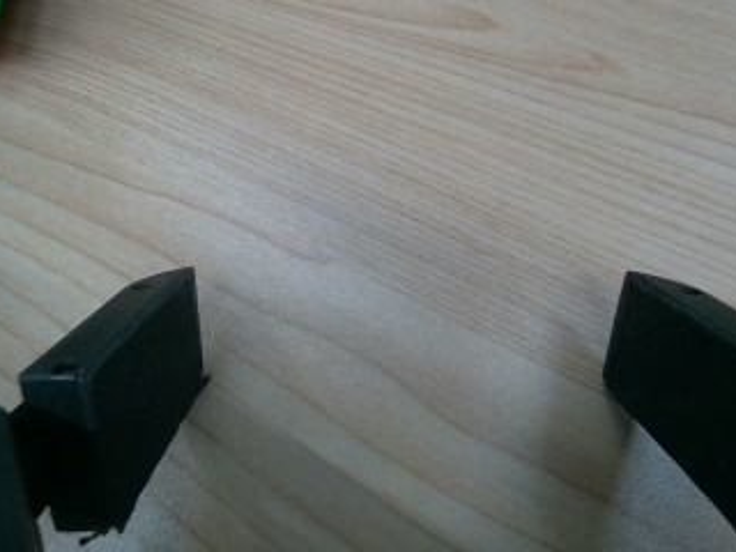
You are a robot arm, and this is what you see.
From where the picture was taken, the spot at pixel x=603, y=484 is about 92 millimeters away.
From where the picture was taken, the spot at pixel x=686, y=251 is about 115 millimeters away.
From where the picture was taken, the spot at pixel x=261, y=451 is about 93 millimeters away.
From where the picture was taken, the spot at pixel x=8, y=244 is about 113 millimeters away.
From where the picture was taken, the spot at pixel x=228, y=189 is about 121 millimeters away.
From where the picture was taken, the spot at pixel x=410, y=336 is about 104 millimeters away.
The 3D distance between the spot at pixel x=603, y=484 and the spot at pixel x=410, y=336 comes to 44 millimeters.
